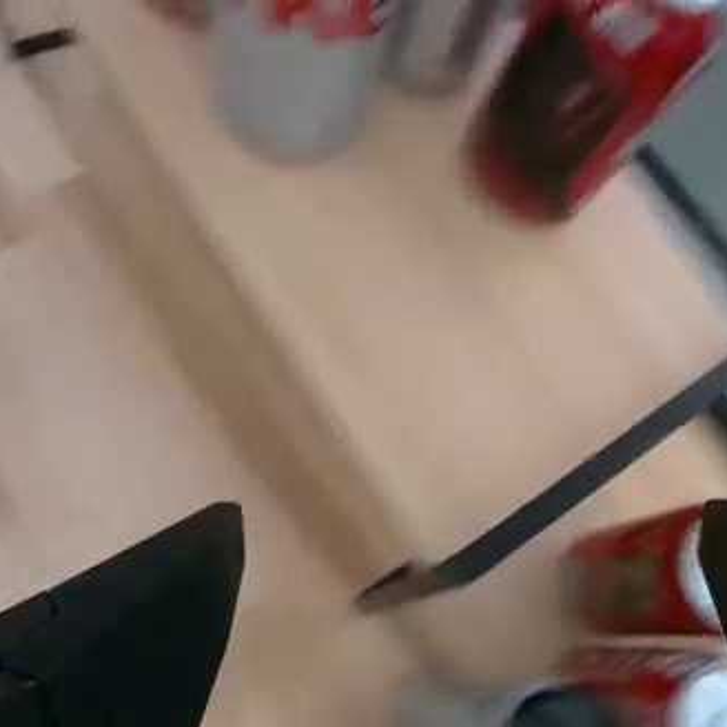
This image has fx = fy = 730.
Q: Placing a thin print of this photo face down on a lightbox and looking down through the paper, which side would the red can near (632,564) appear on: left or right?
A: left
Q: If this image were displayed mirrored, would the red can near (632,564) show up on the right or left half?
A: left
